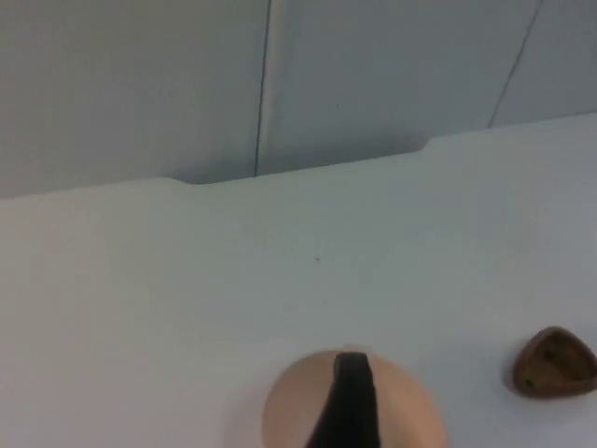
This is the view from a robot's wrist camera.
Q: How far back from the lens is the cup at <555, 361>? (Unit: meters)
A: about 0.598 meters
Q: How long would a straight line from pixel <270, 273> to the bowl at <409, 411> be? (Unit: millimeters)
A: about 225 millimeters
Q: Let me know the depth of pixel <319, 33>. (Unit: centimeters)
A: about 68.2 centimeters
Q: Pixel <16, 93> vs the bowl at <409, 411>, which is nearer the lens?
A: the bowl at <409, 411>
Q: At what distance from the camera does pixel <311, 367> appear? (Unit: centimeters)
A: about 49.1 centimeters
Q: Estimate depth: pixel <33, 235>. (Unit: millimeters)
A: about 646 millimeters
